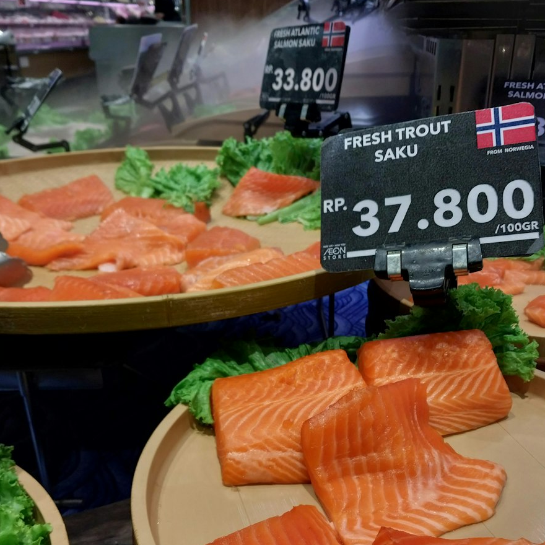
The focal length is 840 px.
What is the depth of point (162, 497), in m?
0.381
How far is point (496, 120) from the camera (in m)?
0.405
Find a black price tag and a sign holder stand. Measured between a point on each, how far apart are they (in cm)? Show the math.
Black price tag: pixel (433, 186), depth ≈ 41.7 cm
Sign holder stand: pixel (429, 267), depth ≈ 41.5 cm
Offset in the image plane ≈ 4.1 cm
Depth offset = 41.7 - 41.5 = 0.2 cm
Straight-line distance = √(offset in the image plane² + depth offset²) = √(4.1² + 0.2²) = 4.1 cm
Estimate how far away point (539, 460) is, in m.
0.401
